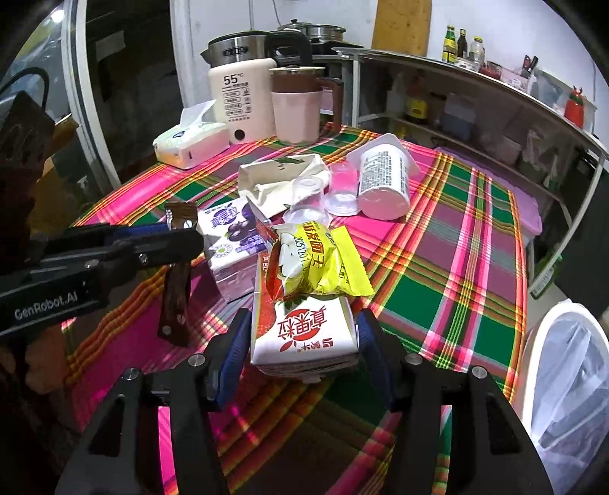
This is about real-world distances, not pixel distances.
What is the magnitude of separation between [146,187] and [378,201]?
333 millimetres

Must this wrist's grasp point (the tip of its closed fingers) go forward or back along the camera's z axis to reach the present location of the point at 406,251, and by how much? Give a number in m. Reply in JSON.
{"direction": "forward", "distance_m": 0.059}

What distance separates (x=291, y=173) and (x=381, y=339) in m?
0.195

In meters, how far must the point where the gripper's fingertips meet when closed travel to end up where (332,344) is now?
0.034

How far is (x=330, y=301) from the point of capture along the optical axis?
11.2cm

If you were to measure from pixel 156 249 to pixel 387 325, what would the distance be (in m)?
0.145

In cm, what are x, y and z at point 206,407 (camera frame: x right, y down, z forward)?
(-3.3, 5.1, 6.3)

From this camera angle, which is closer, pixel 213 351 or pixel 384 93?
pixel 213 351

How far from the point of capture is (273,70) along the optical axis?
27.4 centimetres

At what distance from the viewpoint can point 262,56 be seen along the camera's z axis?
11.67 inches

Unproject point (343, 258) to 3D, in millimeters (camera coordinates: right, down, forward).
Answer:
(21, 1, 119)

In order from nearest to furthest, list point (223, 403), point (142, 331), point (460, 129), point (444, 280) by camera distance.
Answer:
point (223, 403) → point (142, 331) → point (444, 280) → point (460, 129)

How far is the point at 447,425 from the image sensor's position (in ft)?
0.299

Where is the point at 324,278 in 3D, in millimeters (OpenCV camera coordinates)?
(10, 11, 111)

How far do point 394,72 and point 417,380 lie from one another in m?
1.269

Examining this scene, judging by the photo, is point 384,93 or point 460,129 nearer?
point 460,129

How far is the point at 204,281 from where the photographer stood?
17.4 cm

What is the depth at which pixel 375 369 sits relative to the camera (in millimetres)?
82

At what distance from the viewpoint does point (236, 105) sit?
332 millimetres

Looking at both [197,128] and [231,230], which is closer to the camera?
[231,230]

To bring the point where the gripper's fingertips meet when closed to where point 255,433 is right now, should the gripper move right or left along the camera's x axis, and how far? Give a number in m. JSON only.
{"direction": "left", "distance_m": 0.027}

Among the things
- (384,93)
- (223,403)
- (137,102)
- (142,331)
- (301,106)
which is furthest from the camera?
(137,102)

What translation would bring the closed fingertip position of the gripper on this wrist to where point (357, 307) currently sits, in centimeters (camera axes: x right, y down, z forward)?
(3.7, -0.1, 2.5)

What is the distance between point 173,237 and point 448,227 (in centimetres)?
23.9

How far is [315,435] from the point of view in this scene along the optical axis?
9.9 centimetres

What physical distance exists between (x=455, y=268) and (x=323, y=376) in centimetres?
14.3

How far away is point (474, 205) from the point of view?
235 millimetres
